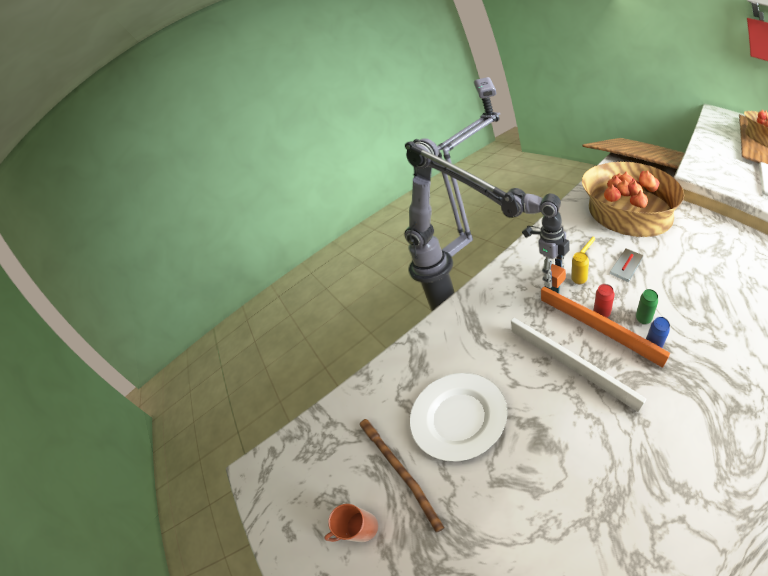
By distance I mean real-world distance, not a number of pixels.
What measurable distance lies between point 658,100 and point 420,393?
3.306m

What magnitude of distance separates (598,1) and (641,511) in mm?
3592

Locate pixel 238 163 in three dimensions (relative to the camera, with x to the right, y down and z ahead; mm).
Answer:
(-1417, -1212, 2735)

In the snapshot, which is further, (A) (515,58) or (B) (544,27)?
(A) (515,58)

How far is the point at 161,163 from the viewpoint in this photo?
2.314m

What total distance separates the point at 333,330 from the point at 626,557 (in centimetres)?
232.9

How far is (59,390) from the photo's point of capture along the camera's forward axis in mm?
1411

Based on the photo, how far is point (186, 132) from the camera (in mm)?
2331

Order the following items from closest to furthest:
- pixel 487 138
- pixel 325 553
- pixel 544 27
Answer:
pixel 325 553, pixel 544 27, pixel 487 138

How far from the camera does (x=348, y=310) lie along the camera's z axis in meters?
2.605

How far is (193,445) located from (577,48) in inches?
198.56

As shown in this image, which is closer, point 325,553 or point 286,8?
point 325,553

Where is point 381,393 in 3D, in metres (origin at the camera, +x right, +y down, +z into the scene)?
(-0.008, 0.321, 0.938)

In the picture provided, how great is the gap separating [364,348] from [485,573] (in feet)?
5.930

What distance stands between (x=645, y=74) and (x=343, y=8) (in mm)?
3113

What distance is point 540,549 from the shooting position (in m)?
0.461

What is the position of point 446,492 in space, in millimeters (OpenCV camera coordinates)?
(149, 489, 648)

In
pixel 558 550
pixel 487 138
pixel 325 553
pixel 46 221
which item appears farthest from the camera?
pixel 487 138

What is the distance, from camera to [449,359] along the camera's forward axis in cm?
94.2

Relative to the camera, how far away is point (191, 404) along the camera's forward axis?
94.82 inches

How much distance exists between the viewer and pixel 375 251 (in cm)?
313.0

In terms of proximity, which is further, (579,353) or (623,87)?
(623,87)

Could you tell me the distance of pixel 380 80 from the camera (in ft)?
10.200
